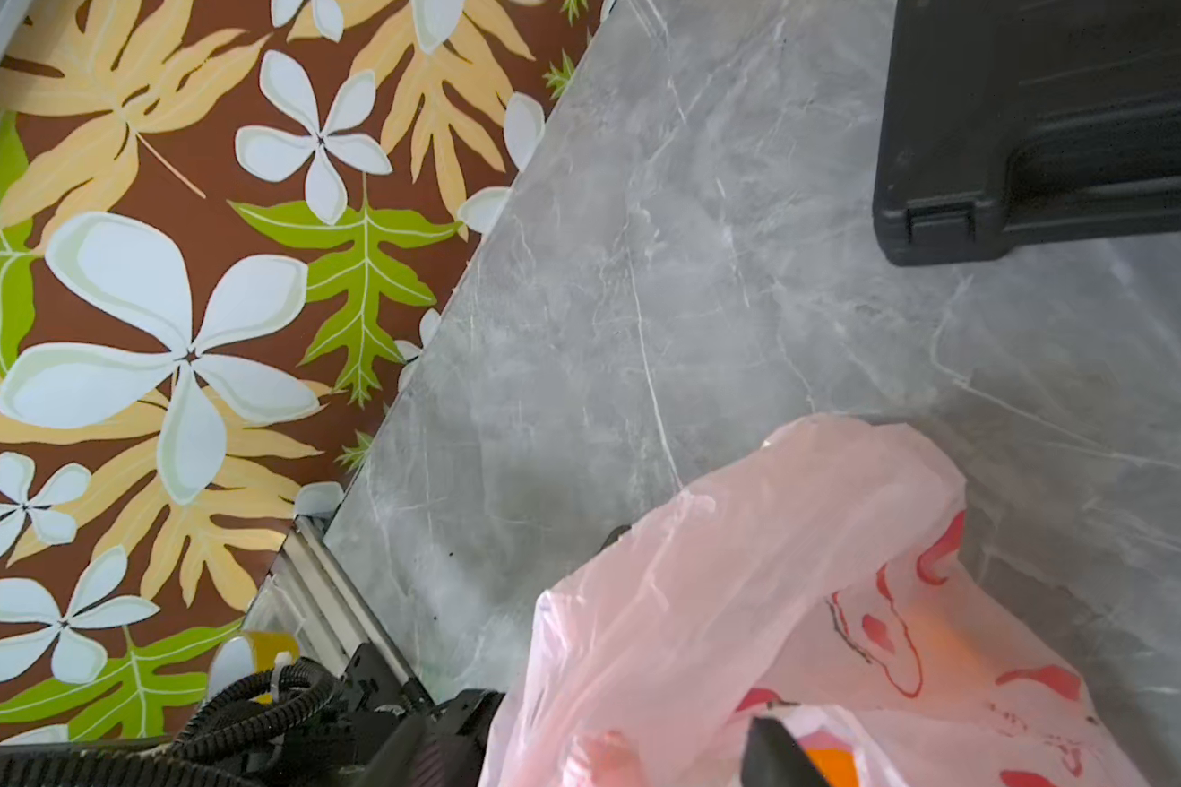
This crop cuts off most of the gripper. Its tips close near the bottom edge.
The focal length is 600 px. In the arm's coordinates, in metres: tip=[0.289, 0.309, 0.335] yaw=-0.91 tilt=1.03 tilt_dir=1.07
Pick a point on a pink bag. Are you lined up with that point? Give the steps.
Pink bag: at (788, 596)
Spot straight below the gripper: (903, 729)
Gap right in the picture ≈ 0.008 m, after correcting for the viewing angle (in raw pixels, the point is left of the landing spot)
Gap up in the picture ≈ 0.035 m
Picture right, in the arm's axes = (cos(yaw), sin(yaw)) = (cos(-0.91), sin(-0.91)) = (0.614, -0.790)
Picture up, in the arm's axes = (-sin(yaw), cos(yaw)) = (0.790, 0.614)
Move = gap right × picture right + gap up × picture up = 0.008 × (0.614, -0.790) + 0.035 × (0.790, 0.614) = (0.033, 0.015) m
Goal = tip + move = (0.289, 0.309) + (0.033, 0.015) = (0.322, 0.324) m
Distance to move = √(0.033² + 0.015²) = 0.036 m
Lined up (within 0.02 m)? 0.036 ≥ 0.02, so no
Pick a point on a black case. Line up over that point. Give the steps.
Black case: at (1171, 62)
Spot straight below the gripper: (903, 729)
Gap right in the picture ≈ 0.192 m
Gap up in the picture ≈ 0.286 m
Picture right, in the arm's axes = (cos(yaw), sin(yaw)) = (cos(-0.91), sin(-0.91)) = (0.614, -0.790)
Picture up, in the arm's axes = (-sin(yaw), cos(yaw)) = (0.790, 0.614)
Move = gap right × picture right + gap up × picture up = 0.192 × (0.614, -0.790) + 0.286 × (0.790, 0.614) = (0.344, 0.024) m
Goal = tip + move = (0.289, 0.309) + (0.344, 0.024) = (0.633, 0.333) m
Distance to move = √(0.344² + 0.024²) = 0.345 m
Lined up before moving (within 0.02 m)? 0.345 ≥ 0.02, so no
